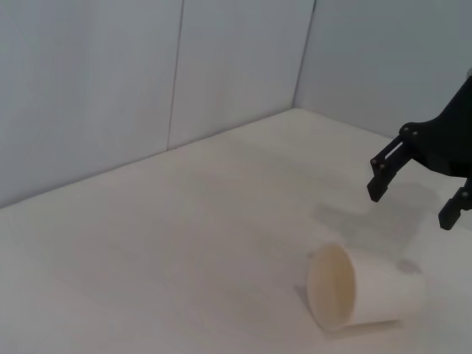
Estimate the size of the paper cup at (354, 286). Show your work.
True span ≈ 10.5 cm
Opposite edges: (307, 286), (425, 286)
Span in the image = 425 - 307 = 118 px
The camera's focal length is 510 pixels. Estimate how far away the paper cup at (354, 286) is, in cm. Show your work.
Distance = focal length · true span / span in the image = 510 · 10.5 / 118 = 45.4 cm
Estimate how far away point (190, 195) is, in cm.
60.2
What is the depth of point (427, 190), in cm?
76.1
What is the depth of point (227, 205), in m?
0.60
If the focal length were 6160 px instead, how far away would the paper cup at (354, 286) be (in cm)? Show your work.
Distance = focal length · true span / span in the image = 6160 · 10.5 / 118 = 548.1 cm
